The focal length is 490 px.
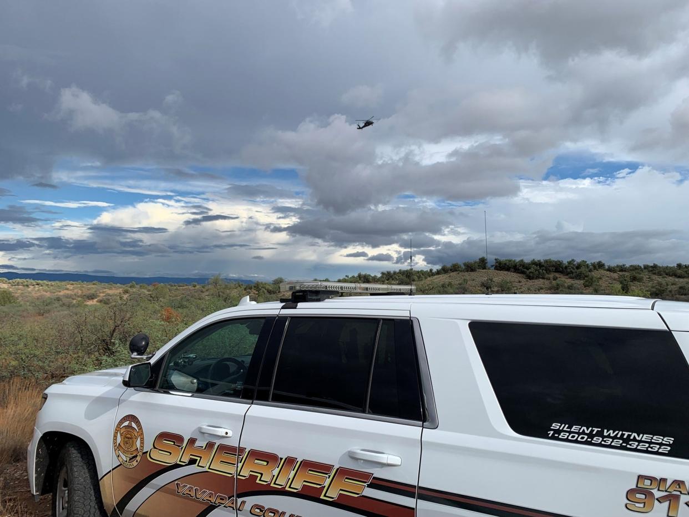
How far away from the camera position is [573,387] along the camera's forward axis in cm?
212

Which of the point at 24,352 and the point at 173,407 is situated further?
the point at 24,352

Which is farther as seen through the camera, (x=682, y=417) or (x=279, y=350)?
(x=279, y=350)

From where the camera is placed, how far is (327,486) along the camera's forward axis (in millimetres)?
2500

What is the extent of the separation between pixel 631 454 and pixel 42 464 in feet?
13.7

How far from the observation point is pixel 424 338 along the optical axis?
254 cm

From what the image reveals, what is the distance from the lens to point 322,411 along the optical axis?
272 cm

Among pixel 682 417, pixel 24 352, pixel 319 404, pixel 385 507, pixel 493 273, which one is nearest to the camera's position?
pixel 682 417

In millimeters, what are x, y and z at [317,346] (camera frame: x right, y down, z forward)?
(-166, 534, 2979)

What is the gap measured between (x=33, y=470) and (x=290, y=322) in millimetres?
2605

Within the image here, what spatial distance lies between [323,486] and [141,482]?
1.51 m

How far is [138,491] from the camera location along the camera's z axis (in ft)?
10.8

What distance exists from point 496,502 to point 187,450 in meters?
1.90

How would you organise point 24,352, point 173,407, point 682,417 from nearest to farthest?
point 682,417 → point 173,407 → point 24,352

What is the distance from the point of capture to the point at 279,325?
3152mm

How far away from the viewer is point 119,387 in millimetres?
3664

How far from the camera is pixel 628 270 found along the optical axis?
23.7 meters

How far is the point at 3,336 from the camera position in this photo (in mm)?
10555

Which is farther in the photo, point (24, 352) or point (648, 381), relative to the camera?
point (24, 352)

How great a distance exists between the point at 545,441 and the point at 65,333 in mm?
11059

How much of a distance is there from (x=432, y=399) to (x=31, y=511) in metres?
4.21

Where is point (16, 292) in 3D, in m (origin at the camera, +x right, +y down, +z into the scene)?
(-25.69, 2.63, 38.72)

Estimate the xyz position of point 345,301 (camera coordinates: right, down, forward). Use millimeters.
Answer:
(5, 272, 3121)
